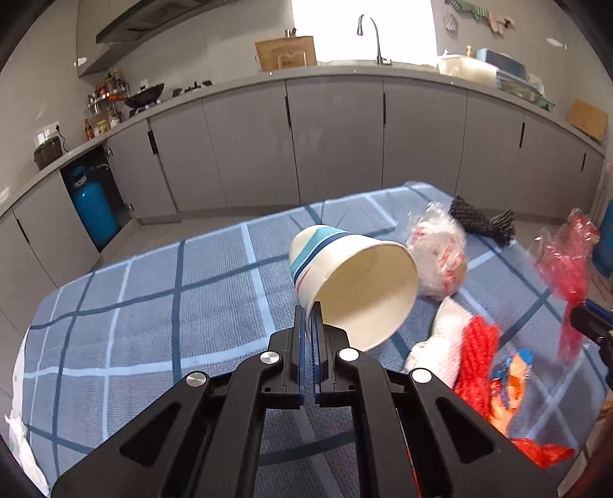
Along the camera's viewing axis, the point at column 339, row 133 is 97 centimeters out.
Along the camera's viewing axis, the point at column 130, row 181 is 122 centimeters out.
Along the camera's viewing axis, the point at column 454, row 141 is 88 centimeters out.
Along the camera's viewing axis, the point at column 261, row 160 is 110 centimeters out.
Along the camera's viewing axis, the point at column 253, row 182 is 118 centimeters out.
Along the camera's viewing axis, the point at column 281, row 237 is 32 centimeters out.
